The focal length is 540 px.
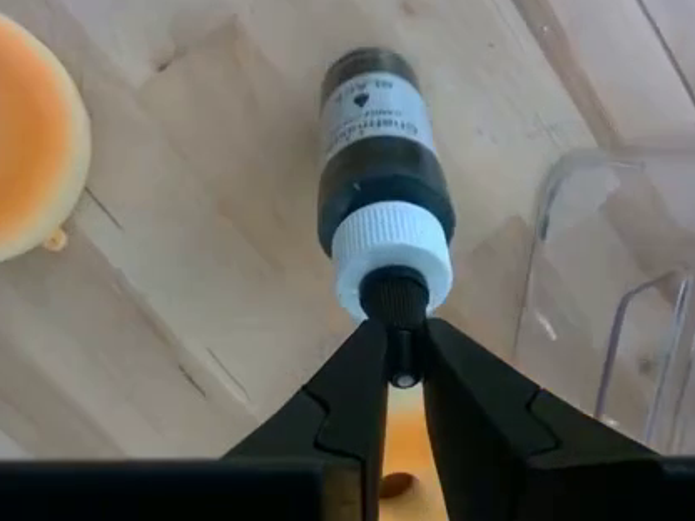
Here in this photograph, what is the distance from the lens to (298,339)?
21.6cm

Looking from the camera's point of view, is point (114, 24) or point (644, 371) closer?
point (114, 24)

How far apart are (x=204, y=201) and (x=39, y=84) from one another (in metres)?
0.063

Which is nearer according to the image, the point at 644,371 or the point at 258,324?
the point at 258,324

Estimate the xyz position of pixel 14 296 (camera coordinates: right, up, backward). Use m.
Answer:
(-0.119, -0.013, -0.197)

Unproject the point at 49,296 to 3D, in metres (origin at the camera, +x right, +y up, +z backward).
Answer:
(-0.107, -0.013, -0.198)

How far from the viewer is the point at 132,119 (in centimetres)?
19.2

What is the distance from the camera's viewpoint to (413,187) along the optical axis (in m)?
0.127

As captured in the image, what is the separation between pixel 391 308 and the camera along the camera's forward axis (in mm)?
111

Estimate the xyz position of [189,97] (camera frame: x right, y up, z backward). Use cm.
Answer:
(-5.6, 5.8, -19.4)

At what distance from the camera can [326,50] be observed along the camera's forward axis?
19.8 cm

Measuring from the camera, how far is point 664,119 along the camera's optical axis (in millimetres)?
219

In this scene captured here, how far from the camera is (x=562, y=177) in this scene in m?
0.218

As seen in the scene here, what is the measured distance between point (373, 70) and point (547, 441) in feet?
0.436

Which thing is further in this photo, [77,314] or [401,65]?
[77,314]

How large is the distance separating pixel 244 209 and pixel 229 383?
69 millimetres

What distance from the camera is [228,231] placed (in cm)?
20.5

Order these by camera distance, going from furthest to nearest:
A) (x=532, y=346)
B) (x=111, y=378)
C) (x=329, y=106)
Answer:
(x=532, y=346) → (x=111, y=378) → (x=329, y=106)

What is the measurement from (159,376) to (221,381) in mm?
23

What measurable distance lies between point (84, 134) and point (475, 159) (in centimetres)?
13.9

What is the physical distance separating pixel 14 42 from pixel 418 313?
0.142 metres

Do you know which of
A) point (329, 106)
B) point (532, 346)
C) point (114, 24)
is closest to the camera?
point (329, 106)

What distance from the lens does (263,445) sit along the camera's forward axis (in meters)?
0.061
